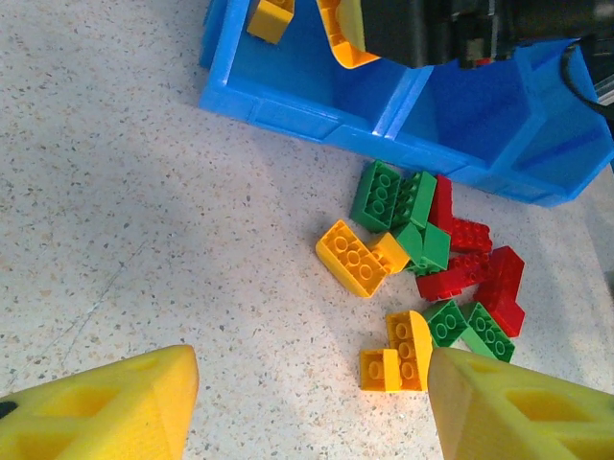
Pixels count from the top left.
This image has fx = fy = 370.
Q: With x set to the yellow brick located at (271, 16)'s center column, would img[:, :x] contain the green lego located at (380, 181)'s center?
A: No
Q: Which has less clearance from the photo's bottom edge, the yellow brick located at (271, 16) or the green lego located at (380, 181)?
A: The green lego
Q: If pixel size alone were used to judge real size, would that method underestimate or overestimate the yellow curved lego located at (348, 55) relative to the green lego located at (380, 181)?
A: Overestimate
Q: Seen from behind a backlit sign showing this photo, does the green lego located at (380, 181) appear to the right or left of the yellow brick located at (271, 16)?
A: Left
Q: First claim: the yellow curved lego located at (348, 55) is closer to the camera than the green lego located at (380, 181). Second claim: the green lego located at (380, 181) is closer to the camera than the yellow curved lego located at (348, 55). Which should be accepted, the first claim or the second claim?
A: The first claim
